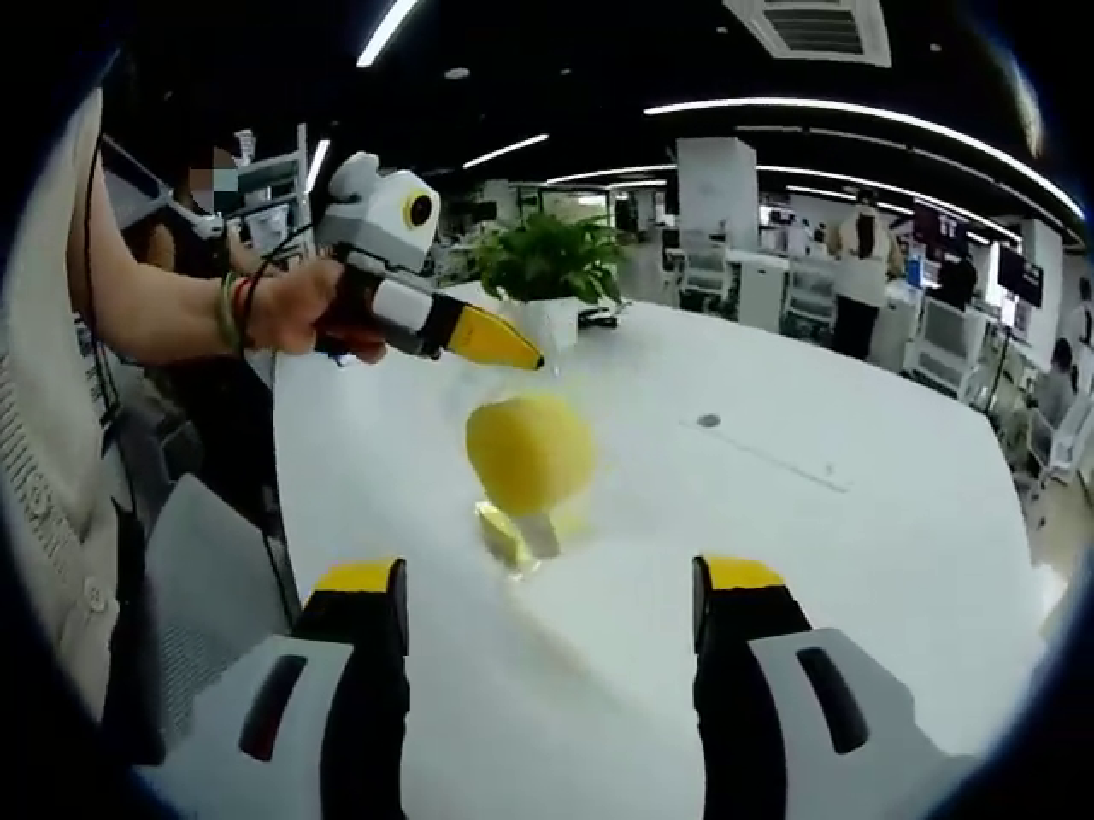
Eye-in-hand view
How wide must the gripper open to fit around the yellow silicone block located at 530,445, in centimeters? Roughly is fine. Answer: 8
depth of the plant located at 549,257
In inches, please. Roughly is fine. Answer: 28
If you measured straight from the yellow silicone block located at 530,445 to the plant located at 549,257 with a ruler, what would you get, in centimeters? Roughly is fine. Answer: 61
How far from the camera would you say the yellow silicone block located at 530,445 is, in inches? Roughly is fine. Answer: 8
